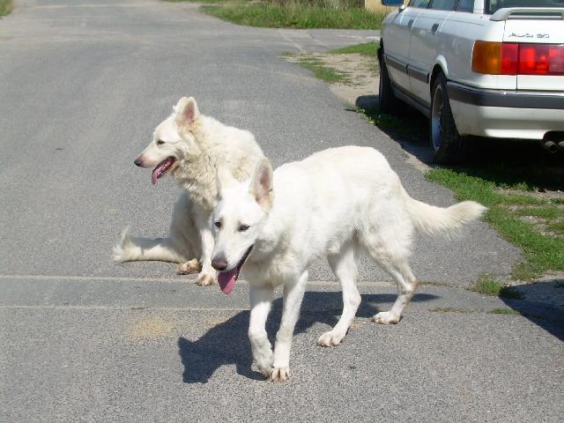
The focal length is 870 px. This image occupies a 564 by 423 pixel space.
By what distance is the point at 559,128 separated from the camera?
8586 millimetres

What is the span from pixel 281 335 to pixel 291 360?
31 centimetres

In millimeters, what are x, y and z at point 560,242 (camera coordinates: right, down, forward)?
(2372, 266, 7441)

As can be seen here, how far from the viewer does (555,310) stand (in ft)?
19.9

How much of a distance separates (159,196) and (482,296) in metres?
3.72

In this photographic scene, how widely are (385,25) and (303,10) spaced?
16.3m

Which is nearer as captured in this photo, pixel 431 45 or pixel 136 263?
pixel 136 263

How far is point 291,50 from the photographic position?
67.5ft

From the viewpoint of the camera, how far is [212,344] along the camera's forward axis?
17.5 feet

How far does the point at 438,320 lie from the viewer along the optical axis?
19.1 ft

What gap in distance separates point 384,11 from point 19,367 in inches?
1056

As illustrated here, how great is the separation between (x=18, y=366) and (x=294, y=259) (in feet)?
5.46

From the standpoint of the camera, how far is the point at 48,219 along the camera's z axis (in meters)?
7.97

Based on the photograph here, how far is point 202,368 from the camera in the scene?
4965mm

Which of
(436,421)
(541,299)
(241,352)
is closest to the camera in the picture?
(436,421)

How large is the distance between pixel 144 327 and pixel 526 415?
242cm

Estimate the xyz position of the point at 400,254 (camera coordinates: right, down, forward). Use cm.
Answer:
(78, 28, 573)

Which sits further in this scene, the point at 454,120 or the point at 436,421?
the point at 454,120

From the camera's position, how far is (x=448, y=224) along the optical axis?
6.04 metres

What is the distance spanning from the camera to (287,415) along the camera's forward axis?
441 centimetres

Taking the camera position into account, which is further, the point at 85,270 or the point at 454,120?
the point at 454,120

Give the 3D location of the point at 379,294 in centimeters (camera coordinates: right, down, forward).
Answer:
(72, 61, 643)

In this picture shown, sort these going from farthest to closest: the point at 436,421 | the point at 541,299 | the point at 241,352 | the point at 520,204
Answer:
the point at 520,204
the point at 541,299
the point at 241,352
the point at 436,421
